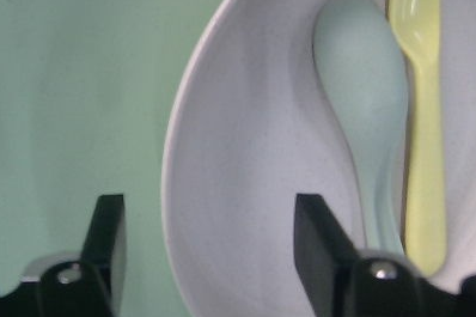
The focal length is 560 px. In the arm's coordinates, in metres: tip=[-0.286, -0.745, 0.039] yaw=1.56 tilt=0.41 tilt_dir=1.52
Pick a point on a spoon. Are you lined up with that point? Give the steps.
Spoon: at (357, 53)
Where the gripper would land: (174, 191)
Offset right in the image ≈ 0.069 m
Offset up in the image ≈ 0.042 m
Image right, in the arm's axes = (cos(yaw), sin(yaw)) = (cos(1.56), sin(1.56)) = (0.011, 1.000)
Image up, in the arm's axes = (-sin(yaw), cos(yaw)) = (-1.000, 0.011)
Move = offset right × image right + offset up × image up = 0.069 × (0.011, 1.000) + 0.042 × (-1.000, 0.011) = (-0.041, 0.069) m
Target = tip + move = (-0.286, -0.745) + (-0.041, 0.069) = (-0.327, -0.676) m
Distance to move = √((-0.041)² + 0.069²) = 0.080 m
Lined up (within 0.02 m)? 0.080 ≥ 0.02, so no
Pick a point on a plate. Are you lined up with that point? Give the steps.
Plate: at (255, 139)
Where the gripper would land: (174, 191)
Offset right in the image ≈ 0.034 m
Offset up in the image ≈ 0.011 m
Image right, in the arm's axes = (cos(yaw), sin(yaw)) = (cos(1.56), sin(1.56)) = (0.011, 1.000)
Image up, in the arm's axes = (-sin(yaw), cos(yaw)) = (-1.000, 0.011)
Move = offset right × image right + offset up × image up = 0.034 × (0.011, 1.000) + 0.011 × (-1.000, 0.011) = (-0.011, 0.034) m
Target = tip + move = (-0.286, -0.745) + (-0.011, 0.034) = (-0.297, -0.711) m
Distance to move = √((-0.011)² + 0.034²) = 0.036 m
Lined up (within 0.02 m)? 0.036 ≥ 0.02, so no
